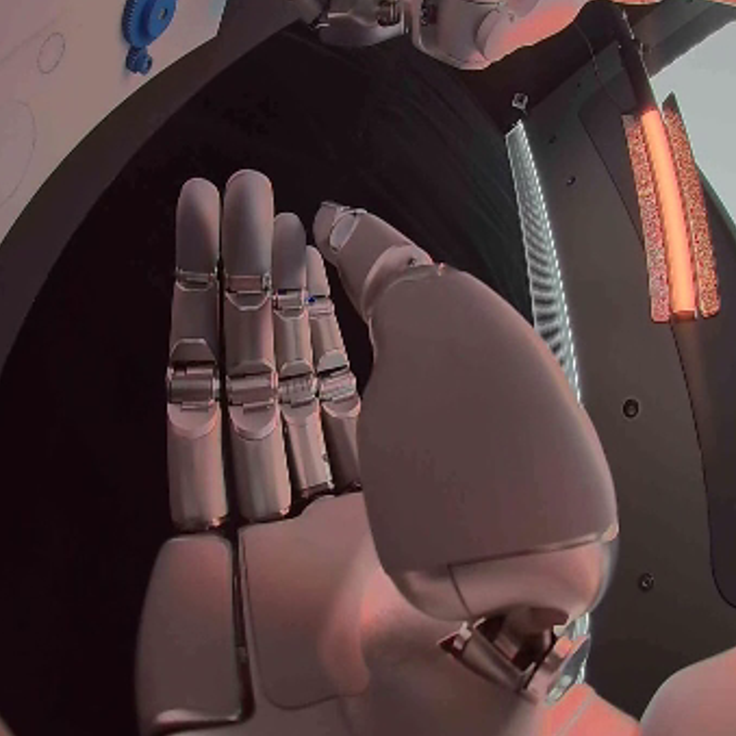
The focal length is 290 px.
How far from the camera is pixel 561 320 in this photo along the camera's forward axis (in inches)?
68.93

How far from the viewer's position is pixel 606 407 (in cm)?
135.2

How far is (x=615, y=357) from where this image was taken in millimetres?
1358

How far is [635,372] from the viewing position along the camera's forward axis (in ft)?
4.050

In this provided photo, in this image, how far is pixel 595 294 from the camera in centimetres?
153.8

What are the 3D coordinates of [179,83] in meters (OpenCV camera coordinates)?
(-0.259, -0.287, 0.263)

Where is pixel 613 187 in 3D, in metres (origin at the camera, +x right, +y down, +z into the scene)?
(1.786, -0.995, 1.474)

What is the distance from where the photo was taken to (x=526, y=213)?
221.3cm

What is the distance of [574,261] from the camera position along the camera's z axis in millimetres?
1723

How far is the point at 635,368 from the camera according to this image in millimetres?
1241

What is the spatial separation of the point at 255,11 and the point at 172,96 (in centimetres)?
19.6

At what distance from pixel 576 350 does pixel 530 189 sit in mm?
1384

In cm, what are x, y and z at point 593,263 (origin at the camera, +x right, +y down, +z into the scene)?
(155.1, -53.1, 157.6)

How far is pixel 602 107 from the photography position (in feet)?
5.125
